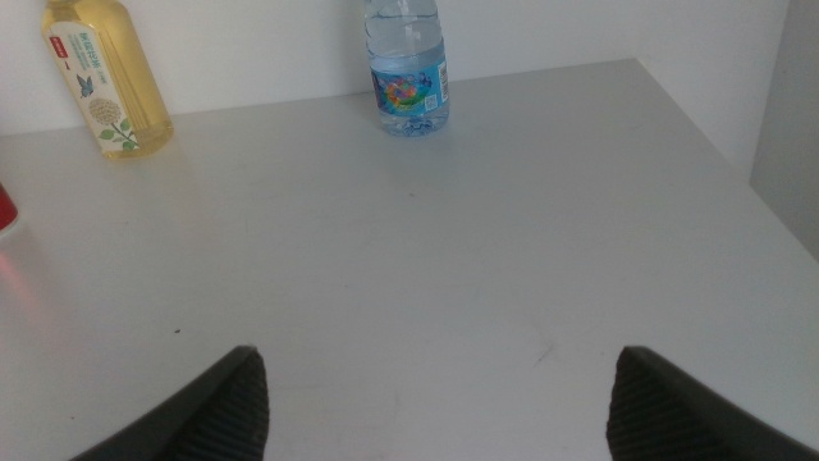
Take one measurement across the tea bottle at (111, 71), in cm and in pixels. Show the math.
Physical span ≈ 7.1 cm
Endpoints: (70, 88), (146, 58)
Span in the image = √((146 − 70)² + (88 − 58)²) = 82 px
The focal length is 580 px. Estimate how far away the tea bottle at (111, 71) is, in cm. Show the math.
Distance from the camera = focal length × physical span / span in the image = 580 × 7.1 / 82 = 50.2 cm
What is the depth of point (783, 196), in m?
0.640
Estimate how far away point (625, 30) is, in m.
0.588
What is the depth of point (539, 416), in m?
0.270
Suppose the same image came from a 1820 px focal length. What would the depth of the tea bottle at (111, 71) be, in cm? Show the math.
Distance from the camera = focal length × physical span / span in the image = 1820 × 7.1 / 82 = 157.6 cm
